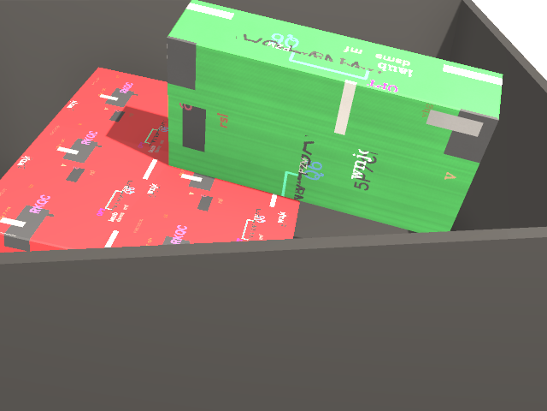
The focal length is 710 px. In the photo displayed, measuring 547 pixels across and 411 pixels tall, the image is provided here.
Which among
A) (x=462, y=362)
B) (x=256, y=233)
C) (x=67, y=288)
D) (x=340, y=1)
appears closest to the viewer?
(x=67, y=288)

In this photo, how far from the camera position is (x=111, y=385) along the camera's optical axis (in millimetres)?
348

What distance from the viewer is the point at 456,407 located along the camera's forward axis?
15.56 inches

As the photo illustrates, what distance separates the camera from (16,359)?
0.329 m

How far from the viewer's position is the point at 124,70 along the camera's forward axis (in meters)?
0.565

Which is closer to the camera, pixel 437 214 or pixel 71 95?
pixel 437 214

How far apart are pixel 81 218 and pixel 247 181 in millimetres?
103

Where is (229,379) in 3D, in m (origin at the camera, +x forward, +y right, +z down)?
(0.357, -0.022, 0.087)

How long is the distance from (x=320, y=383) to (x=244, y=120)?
0.149 m

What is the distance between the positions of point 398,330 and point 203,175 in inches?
6.33

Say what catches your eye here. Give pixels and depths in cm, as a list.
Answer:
- box (326,116): 38.3 cm

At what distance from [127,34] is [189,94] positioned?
17.7cm

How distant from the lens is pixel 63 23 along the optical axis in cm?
53.6

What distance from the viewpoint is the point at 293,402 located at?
0.374 meters

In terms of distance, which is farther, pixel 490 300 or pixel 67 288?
pixel 490 300

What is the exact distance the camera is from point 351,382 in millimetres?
370

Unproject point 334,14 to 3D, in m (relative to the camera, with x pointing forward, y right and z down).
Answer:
(0.559, 0.048, -0.149)

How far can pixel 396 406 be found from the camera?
0.388 metres
